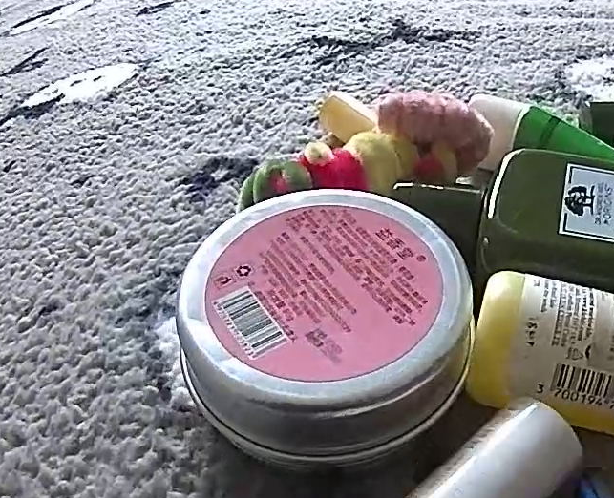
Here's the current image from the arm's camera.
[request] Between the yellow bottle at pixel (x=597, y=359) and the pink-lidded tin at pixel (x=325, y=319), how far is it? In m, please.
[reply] It's about 0.056 m.
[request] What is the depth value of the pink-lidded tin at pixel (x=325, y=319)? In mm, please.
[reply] Roughly 118 mm.
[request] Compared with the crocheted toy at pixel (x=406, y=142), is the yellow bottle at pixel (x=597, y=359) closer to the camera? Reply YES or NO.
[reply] YES
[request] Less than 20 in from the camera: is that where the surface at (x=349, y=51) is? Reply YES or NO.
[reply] YES
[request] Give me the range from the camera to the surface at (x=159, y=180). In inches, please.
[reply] The depth is 8.8 in.
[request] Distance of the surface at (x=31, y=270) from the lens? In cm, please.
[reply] Somewhere near 19.2 cm.
